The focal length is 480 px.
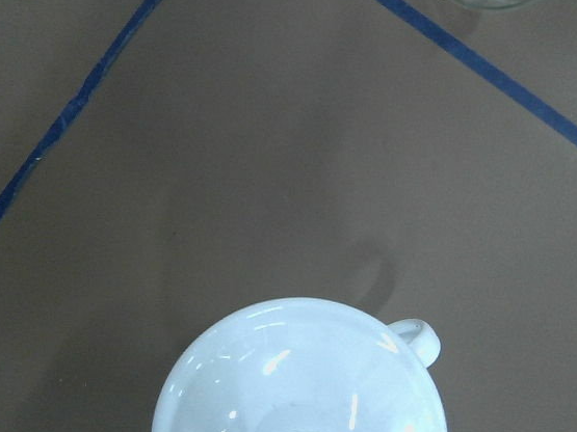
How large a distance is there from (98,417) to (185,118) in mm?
191

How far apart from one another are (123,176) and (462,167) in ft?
0.677

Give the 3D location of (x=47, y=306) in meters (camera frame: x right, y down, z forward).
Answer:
(-0.148, 0.056, 0.291)

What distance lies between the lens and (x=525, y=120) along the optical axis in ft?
0.980

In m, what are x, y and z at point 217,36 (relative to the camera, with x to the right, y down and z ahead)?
(-0.043, -0.110, 0.299)

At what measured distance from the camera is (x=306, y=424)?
0.167m

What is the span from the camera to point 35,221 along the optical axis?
0.293 metres

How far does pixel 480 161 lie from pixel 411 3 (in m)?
0.105

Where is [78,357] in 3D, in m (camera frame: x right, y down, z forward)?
(-0.129, 0.087, 0.290)

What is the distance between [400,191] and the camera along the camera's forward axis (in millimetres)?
296

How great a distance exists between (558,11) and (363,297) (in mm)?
211

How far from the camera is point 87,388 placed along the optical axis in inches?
11.39

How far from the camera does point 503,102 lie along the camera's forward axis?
299mm

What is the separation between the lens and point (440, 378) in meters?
0.292

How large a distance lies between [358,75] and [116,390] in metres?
0.243

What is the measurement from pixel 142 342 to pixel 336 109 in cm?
18.5

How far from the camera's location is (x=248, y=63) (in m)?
0.299

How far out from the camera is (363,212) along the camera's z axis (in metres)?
0.295
